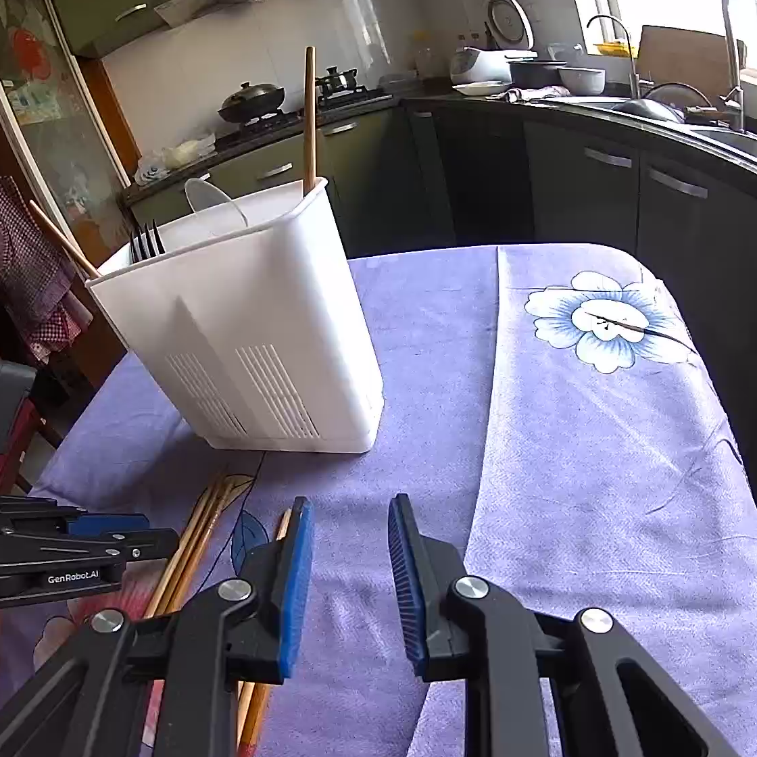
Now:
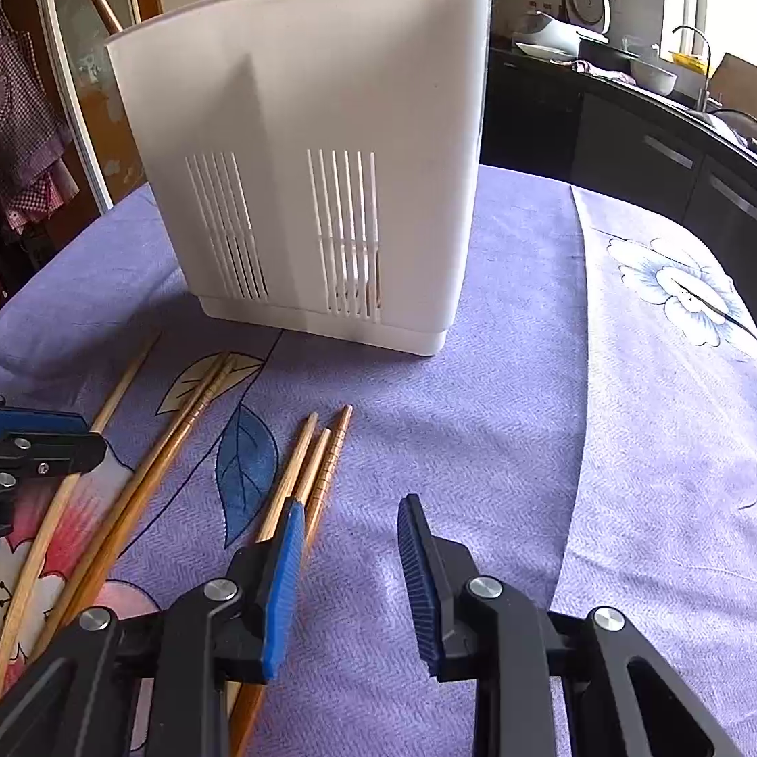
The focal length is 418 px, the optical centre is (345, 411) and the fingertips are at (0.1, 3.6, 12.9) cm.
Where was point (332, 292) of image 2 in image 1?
[285, 426]
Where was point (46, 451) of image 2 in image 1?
[136, 541]
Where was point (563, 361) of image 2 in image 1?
[469, 431]
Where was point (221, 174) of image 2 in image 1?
[190, 364]
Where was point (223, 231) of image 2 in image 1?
[204, 397]
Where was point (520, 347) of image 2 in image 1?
[435, 427]
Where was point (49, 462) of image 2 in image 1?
[139, 548]
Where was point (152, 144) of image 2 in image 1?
[141, 348]
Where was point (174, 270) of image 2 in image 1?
[182, 417]
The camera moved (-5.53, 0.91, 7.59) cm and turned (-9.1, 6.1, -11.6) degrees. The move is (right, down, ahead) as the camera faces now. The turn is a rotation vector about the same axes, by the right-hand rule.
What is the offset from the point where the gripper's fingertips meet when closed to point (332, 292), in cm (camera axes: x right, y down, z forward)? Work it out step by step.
In image 1: (285, 426)
Lens distortion: small
Corrected for the turn = (285, 426) rotated by (9.1, -6.1, 11.6) degrees = (243, 342)
Parallax in x = 243 − 332 = -89 px
Pixels from centre = 243 − 345 = -102 px
Depth = (focal length × move right − pixels from centre × move ahead) / parallax = (418 × (-5.53) − (-102) × 7.59) / (-89) = (-2311.54 − (-774.18)) / (-89) = -1537.36 / (-89) = 17.3 cm
Right of the camera = (x − centre x) × depth / focal length = (332 − 345) × 17.3 / 418 = -0.5 cm
Down from the camera = (y − centre y) × depth / focal length = (292 − 411) × 17.3 / 418 = -4.9 cm
From the fingertips = (right, down, depth) − fingertips = (-0.5, -4.9, 17.3) − (0.1, 3.6, 12.9) = (-0.6, -8.5, 4.4) cm
Is that point where the fingertips would close? no
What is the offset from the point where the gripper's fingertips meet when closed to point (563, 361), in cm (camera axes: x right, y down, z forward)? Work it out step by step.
In image 1: (469, 431)
Lens distortion: too large to triangulate
Estimated depth ≈ 18.1 cm
Right of the camera ≈ 10.5 cm
Down from the camera ≈ -2.4 cm
From the fingertips = (right, down, depth) − fingertips = (10.5, -2.4, 18.1) − (0.1, 3.6, 12.9) = (10.4, -6.0, 5.2) cm
Is that point where the fingertips would close? no
